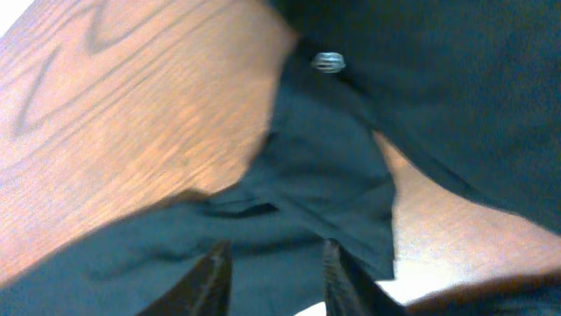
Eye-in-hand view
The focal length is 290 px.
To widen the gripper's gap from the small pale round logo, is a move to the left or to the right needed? left
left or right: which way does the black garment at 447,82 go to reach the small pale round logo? left
